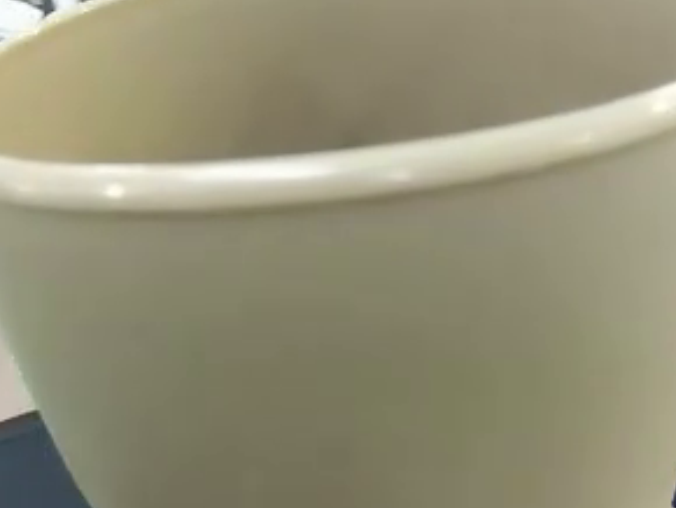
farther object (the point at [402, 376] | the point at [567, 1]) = point at [567, 1]
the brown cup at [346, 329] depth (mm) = 59
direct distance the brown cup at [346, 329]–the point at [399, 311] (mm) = 4
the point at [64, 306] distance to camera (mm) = 63
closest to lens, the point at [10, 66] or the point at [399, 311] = point at [399, 311]
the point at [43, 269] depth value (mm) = 61
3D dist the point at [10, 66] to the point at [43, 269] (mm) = 44
